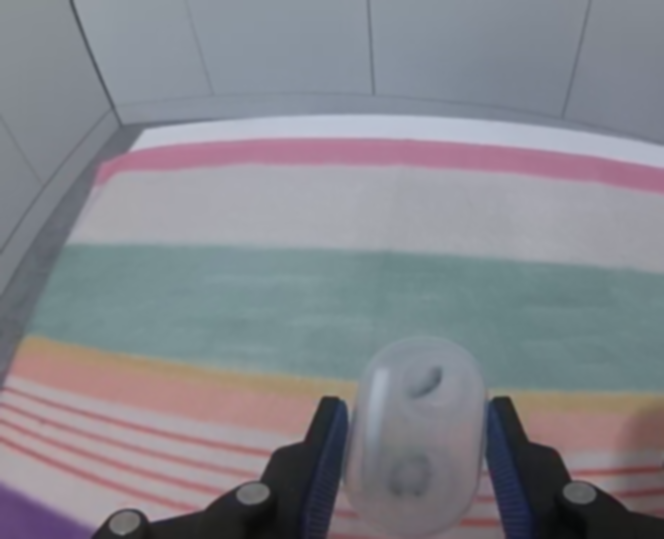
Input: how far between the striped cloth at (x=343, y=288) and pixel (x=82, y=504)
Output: approx 20.6 cm
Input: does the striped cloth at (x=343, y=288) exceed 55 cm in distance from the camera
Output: No.
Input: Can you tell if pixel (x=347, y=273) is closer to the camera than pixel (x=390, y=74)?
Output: Yes.
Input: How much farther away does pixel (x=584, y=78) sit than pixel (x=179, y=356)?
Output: Around 57.1 cm, I think.
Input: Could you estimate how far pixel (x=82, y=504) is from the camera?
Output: 19.9 cm or so.
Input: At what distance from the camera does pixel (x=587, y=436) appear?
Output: I'd estimate 18.1 cm.
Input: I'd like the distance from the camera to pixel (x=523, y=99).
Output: The camera is 93.2 cm from pixel (x=523, y=99).
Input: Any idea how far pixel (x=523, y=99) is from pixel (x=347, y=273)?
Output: My estimate is 90.0 cm.
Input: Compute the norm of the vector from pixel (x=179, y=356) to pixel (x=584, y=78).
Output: It comes to 99.6 cm.
